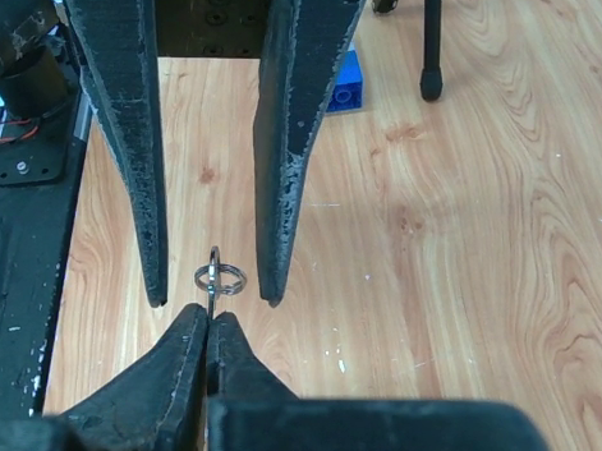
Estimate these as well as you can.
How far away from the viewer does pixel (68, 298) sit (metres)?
Roughly 0.410 m.
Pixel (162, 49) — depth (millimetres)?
About 162 mm from the camera.
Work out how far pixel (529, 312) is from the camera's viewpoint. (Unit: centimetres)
About 39.0 cm.
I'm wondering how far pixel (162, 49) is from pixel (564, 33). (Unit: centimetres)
Close to 47.6 cm.
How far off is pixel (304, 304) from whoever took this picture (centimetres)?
Its depth is about 39.9 cm.
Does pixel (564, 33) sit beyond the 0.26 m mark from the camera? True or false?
True
